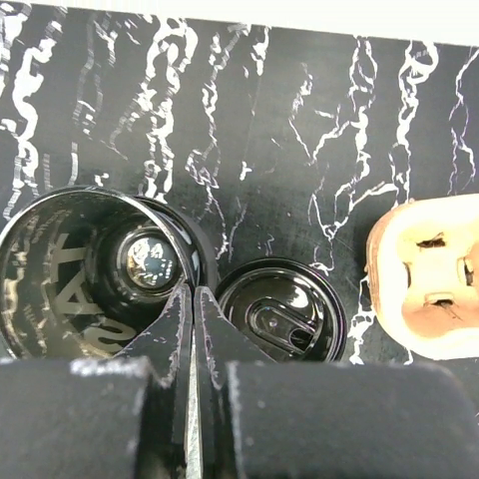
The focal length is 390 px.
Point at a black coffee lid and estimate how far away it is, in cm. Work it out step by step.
Location: (276, 299)
Endpoints: (239, 267), (340, 355)
Size in pixels = √((340 − 239)² + (355 − 267)²) = 134 px
Actual size ≈ 8.3 cm
Depth = focal length × actual size ÷ size in pixels = 390 × 8.3 ÷ 134 = 24.2 cm
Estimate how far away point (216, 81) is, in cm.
35.0
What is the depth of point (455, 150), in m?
0.320
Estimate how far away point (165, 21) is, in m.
0.358
